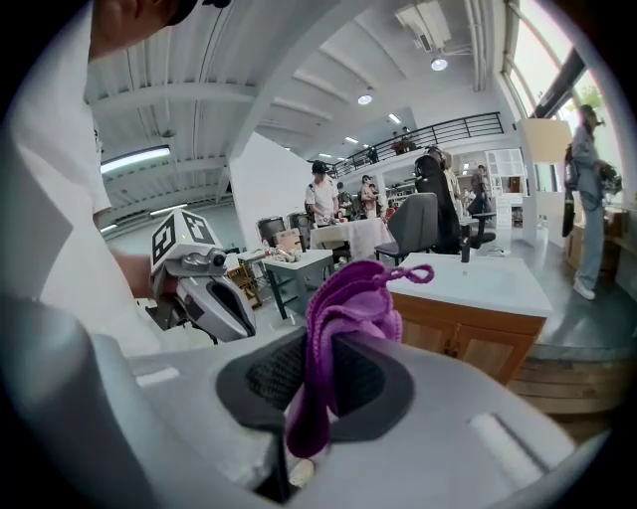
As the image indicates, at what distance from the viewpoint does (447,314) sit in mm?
428

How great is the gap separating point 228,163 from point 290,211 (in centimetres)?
179.4

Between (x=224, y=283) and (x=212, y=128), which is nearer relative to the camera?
(x=224, y=283)

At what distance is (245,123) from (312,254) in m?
2.107

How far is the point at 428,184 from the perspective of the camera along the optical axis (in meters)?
1.053

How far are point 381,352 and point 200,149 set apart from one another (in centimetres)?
359.3

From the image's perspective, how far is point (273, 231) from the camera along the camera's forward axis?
316.5 centimetres

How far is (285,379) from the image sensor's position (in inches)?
2.96

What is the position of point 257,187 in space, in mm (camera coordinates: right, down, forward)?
(-1307, -1387, 2962)

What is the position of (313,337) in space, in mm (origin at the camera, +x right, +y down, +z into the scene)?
(-4, 58, 94)

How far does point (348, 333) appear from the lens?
9.1 cm

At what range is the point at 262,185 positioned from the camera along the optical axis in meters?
3.062

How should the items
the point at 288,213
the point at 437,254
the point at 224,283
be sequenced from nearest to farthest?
the point at 224,283 → the point at 437,254 → the point at 288,213

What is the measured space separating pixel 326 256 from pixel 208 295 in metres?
1.177

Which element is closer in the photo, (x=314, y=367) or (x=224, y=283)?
(x=314, y=367)

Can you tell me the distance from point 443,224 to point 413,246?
39.8 cm

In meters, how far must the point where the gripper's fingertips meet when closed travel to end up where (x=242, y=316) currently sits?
0.098

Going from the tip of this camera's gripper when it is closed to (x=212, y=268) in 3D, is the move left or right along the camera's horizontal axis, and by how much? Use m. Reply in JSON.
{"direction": "left", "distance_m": 0.137}

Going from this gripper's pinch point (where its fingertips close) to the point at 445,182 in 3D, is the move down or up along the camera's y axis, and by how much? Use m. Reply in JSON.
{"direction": "up", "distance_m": 0.598}

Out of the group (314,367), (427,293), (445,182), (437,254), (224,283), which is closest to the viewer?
(314,367)

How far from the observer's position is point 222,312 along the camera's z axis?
0.137m

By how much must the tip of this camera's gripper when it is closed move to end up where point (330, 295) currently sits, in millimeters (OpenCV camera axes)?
(16, -23, -7)

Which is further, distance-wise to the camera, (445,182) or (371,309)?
(445,182)

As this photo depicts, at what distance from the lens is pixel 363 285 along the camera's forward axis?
0.098 meters

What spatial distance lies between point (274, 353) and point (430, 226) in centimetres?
130.5

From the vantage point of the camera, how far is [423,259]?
71.5 cm

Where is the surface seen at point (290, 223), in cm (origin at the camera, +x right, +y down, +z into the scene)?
(-68.0, -69.6, 357.7)
